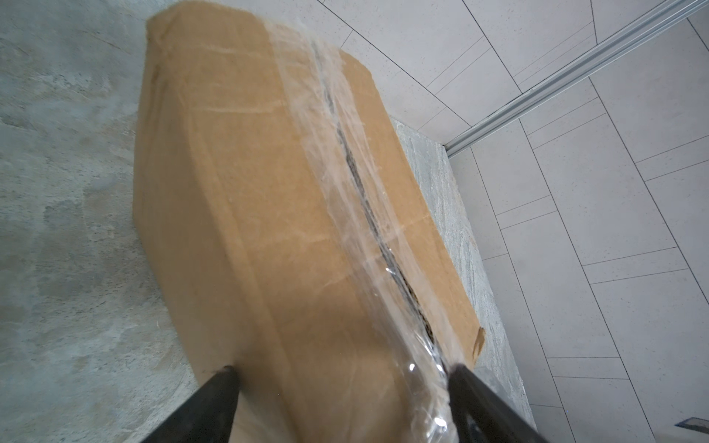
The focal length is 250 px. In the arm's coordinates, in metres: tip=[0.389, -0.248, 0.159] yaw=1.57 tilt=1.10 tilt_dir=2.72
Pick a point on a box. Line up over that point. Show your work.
Box: at (269, 192)
Going straight down, the gripper lands at: (340, 379)
Offset right in the image ≈ -0.042 m
Offset up in the image ≈ 0.055 m
Image right, in the arm's axes = (cos(yaw), sin(yaw)) = (cos(1.57), sin(1.57)) = (0.001, 1.000)
Image up, in the arm's axes = (-sin(yaw), cos(yaw)) = (-1.000, 0.001)
Move = offset right · image right + offset up · image up = -0.042 · (0.001, 1.000) + 0.055 · (-1.000, 0.001) = (-0.055, -0.042) m
Target = tip + move = (0.389, -0.248) + (-0.055, -0.042) = (0.334, -0.290) m
Distance to move = √((-0.055)² + (-0.042)²) = 0.069 m
Lined up before the move (within 0.02 m)? 0.069 ≥ 0.02, so no
